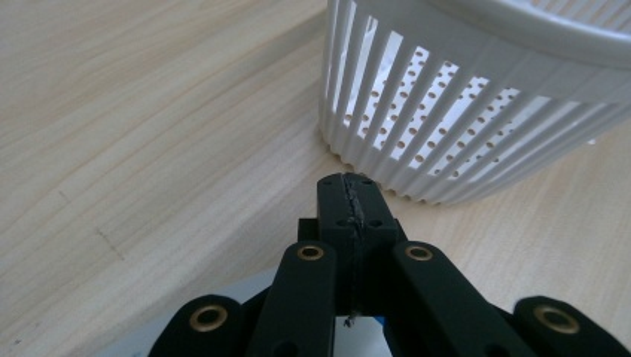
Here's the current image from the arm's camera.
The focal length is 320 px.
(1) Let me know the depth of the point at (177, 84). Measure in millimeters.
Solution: The camera is 175 mm from the point at (177, 84).
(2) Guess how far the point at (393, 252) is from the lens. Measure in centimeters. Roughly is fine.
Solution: Roughly 7 cm.
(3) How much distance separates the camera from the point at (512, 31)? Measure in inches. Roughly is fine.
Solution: Roughly 3 in from the viewpoint.
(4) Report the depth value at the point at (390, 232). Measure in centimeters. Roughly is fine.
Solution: The camera is 8 cm from the point at (390, 232).
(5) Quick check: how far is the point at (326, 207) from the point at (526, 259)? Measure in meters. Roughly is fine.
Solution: Just about 0.12 m.
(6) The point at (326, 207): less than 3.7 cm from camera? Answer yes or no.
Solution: no
